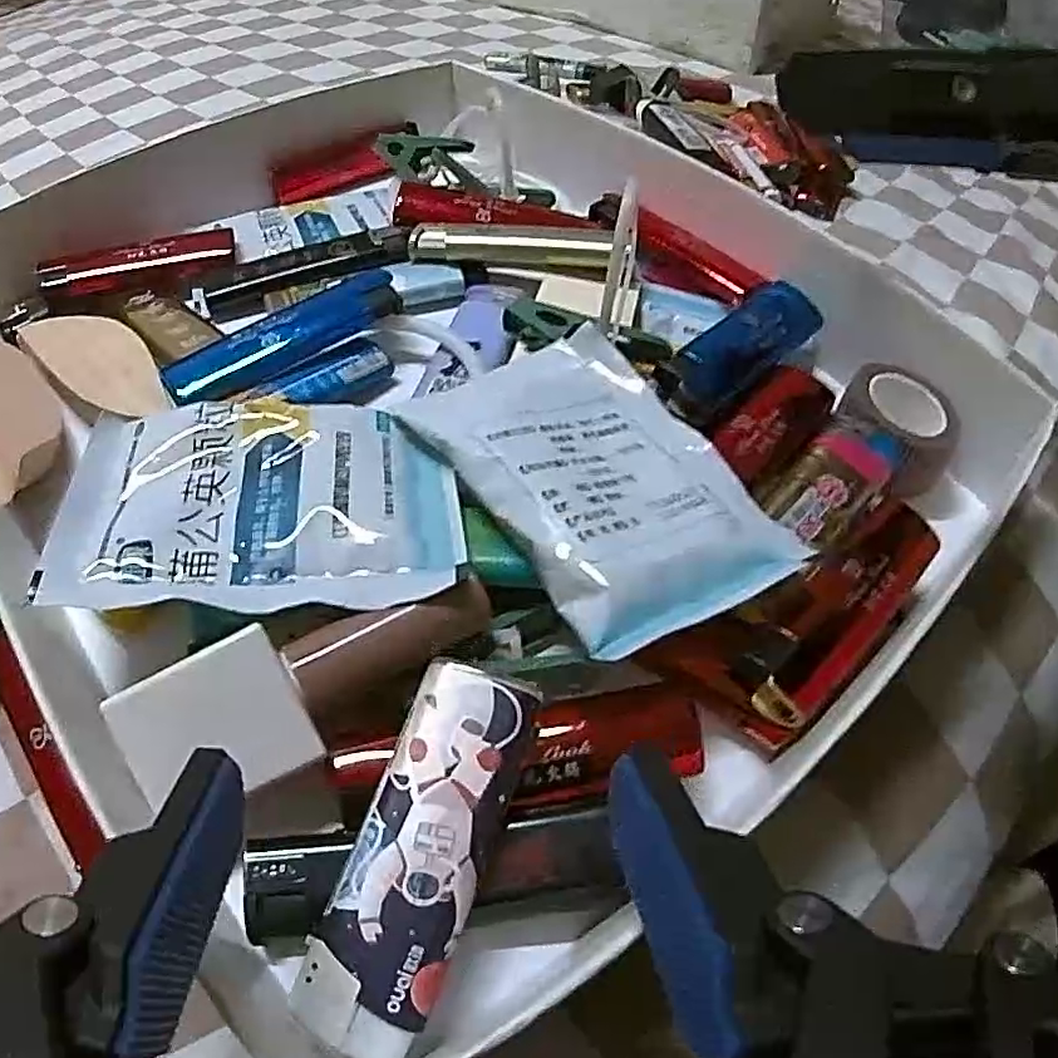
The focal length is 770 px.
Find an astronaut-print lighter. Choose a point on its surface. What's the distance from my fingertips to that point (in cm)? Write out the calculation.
Where the fingertips would meet: pixel (419, 771), depth ~ 13.1 cm
Astronaut-print lighter: pixel (375, 961), depth ~ 12.7 cm
Forward = object depth - fingertip depth = 12.7 - 13.1 = -0.4 cm
Right of the fingertips ~ -0.8 cm
Down from the fingertips ~ 3.6 cm
Distance = sqrt(forward**2 + right**2 + down**2) = sqrt((-0.4)**2 + (-0.8)**2 + 3.6**2) = 3.7 cm
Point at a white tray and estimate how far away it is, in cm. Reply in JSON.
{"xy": [515, 968], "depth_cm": 14.5}
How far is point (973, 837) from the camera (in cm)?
15.9
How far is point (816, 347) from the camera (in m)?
0.245
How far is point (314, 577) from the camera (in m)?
0.167
